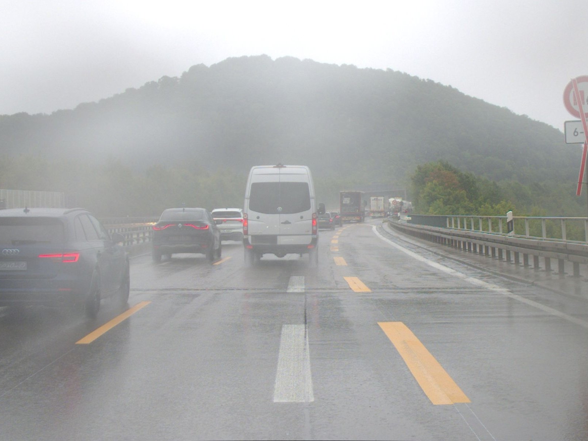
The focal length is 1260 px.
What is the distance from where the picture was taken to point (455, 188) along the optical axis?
21.7 metres

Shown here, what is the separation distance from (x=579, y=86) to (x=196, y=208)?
12.9 m

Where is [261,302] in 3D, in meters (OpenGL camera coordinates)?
(-0.82, -2.08, -32.14)

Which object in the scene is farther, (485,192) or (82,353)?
(485,192)

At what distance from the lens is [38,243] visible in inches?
581

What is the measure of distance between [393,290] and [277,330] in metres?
10.4

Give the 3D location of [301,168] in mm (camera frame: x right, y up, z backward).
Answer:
(194, 1330, -32133)

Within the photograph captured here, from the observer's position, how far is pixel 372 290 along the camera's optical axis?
21.5 metres

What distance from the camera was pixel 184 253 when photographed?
35.8 m

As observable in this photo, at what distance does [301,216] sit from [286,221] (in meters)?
0.41

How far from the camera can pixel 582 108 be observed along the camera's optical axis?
21.4 metres

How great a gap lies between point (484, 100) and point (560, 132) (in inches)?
55.7

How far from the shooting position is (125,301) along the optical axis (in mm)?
16935

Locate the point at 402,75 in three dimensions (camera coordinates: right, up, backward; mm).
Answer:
(1891, 2514, -21950)

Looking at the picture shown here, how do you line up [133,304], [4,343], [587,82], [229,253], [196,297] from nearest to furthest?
[4,343] → [133,304] → [587,82] → [229,253] → [196,297]

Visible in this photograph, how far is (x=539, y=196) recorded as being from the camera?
2160 cm

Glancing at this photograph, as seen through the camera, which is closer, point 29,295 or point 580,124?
point 29,295

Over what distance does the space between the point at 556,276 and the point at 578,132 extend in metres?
2.47

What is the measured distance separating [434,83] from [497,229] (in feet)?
8.98

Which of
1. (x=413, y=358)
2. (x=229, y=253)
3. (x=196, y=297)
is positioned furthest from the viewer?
(x=196, y=297)

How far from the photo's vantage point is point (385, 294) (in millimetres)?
22013

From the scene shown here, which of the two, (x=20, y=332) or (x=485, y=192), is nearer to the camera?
(x=20, y=332)

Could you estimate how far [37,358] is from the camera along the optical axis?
12074mm
